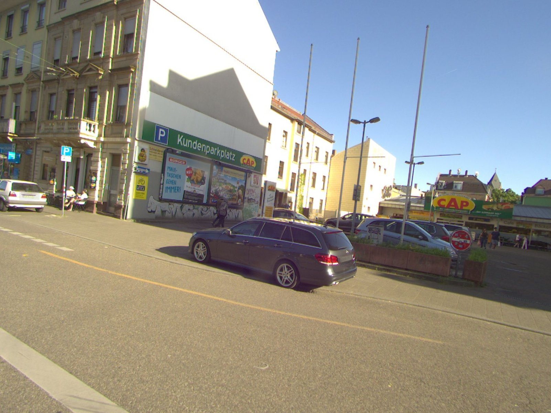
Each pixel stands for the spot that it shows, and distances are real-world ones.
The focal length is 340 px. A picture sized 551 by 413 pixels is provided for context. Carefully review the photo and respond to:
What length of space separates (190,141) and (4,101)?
17117 mm

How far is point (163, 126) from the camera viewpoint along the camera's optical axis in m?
19.3

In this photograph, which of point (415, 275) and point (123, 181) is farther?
point (123, 181)

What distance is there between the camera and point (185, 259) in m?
9.82

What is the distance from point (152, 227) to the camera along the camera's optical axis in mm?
16880

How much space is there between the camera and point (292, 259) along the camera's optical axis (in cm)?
777

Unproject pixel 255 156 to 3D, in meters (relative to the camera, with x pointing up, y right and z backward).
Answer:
(3.75, -1.59, -26.77)

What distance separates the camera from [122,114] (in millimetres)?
19708

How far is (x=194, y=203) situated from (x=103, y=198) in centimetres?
502

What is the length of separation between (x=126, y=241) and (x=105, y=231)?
7.96 feet

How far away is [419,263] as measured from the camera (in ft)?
34.0

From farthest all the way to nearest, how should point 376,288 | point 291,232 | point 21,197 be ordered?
point 21,197
point 376,288
point 291,232

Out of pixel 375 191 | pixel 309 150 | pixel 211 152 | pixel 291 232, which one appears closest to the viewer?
pixel 291 232

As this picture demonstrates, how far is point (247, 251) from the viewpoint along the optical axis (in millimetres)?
8523

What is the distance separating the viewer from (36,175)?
23375mm

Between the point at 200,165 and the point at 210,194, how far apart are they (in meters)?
2.05

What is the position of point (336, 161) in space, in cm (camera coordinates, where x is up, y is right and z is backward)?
(641, 902, -5020)

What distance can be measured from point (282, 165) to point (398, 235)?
27.9m

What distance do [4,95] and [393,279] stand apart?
30.9 meters

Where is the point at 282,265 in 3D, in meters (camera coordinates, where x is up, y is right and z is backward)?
(-1.34, 0.18, -7.93)

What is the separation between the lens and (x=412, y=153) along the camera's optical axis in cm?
1154

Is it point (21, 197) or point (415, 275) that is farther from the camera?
point (21, 197)

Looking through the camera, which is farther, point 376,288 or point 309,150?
point 309,150
